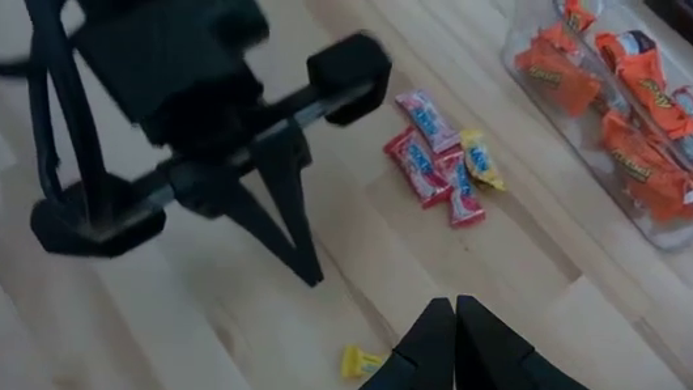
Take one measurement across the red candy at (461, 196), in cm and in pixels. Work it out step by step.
Actual size: about 5.7 cm
Endpoints: (451, 154), (469, 225)
Apparent size = sqrt((469 - 451)^2 + (225 - 154)^2) = 73 px
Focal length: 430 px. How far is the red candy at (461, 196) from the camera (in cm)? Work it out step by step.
Distance = focal length * actual size / apparent size = 430 * 5.7 / 73 = 33.6 cm
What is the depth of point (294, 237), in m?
0.224
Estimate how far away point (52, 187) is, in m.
0.195
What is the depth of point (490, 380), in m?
0.069
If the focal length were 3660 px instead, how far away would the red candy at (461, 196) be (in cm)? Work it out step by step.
Distance = focal length * actual size / apparent size = 3660 * 5.7 / 73 = 285.8 cm
